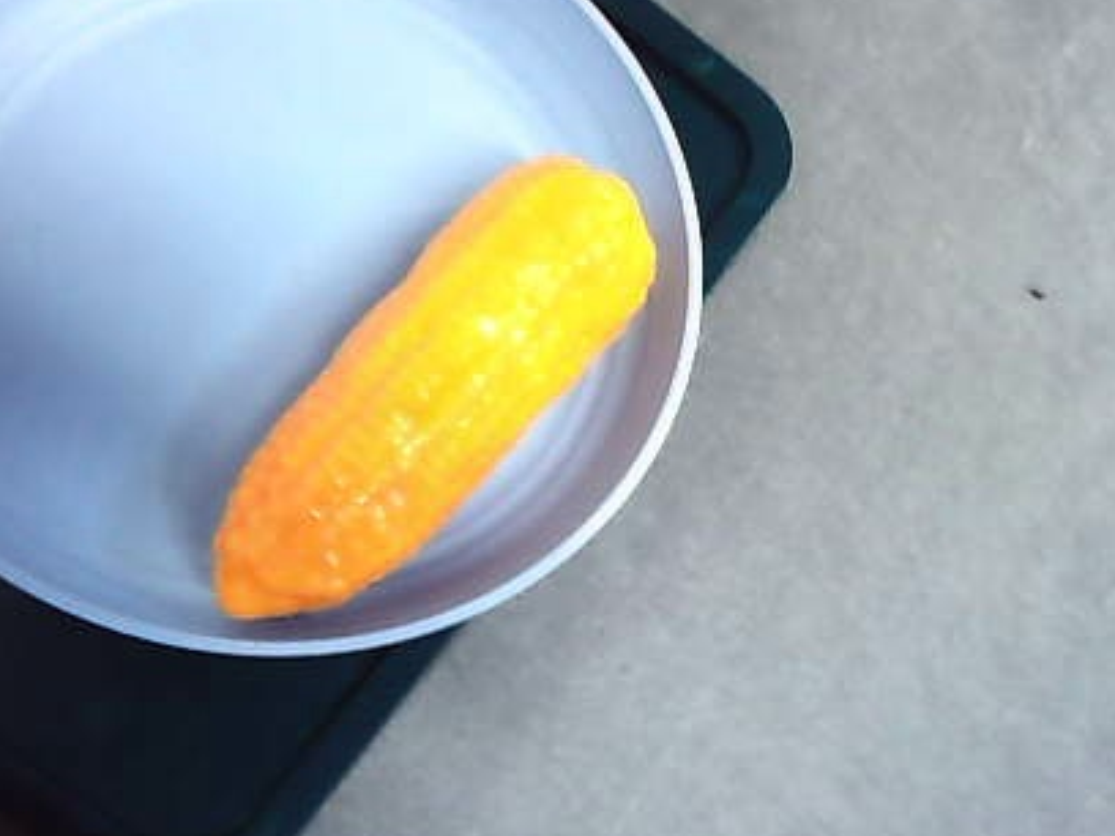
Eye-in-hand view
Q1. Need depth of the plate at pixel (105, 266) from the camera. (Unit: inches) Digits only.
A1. 12.1

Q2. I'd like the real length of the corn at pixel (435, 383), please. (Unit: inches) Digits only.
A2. 5.3

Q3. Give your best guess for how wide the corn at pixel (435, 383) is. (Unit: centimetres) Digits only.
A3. 4.3

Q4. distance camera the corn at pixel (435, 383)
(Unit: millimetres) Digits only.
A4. 271

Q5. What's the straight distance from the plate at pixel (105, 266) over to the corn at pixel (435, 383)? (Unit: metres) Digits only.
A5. 0.101

